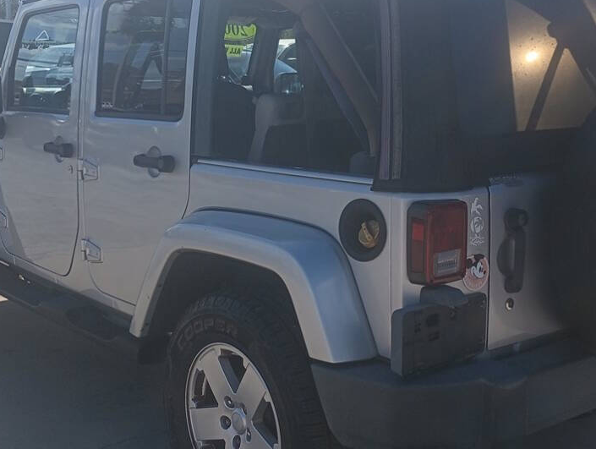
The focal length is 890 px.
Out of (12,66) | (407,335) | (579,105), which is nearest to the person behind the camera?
(407,335)

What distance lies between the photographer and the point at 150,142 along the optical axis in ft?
11.7

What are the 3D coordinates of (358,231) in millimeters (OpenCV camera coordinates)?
(184, 20, 2686)

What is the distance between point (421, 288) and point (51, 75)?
8.28 ft

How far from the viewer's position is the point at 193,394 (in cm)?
327

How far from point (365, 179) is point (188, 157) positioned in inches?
36.5

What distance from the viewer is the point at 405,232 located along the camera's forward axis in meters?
2.55

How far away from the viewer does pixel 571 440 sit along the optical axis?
3.89 meters

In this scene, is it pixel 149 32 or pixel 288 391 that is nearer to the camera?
pixel 288 391

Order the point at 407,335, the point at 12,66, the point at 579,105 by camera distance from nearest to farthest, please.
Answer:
the point at 407,335
the point at 579,105
the point at 12,66

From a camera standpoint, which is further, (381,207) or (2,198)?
(2,198)

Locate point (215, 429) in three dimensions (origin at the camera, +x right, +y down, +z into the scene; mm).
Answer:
(-291, 724, 3176)

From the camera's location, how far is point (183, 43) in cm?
345

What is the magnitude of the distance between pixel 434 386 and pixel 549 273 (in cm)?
60

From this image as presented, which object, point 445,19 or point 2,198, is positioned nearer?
point 445,19

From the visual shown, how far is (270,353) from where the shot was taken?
2815mm

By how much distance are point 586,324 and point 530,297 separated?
0.20m

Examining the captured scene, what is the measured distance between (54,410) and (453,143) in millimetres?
2660

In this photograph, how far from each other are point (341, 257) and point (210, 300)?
578 mm

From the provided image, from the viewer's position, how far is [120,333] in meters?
3.86

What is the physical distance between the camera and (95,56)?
395cm

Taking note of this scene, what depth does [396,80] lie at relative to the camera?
8.69ft

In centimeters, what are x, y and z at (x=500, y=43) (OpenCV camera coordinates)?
(66, -59, 288)
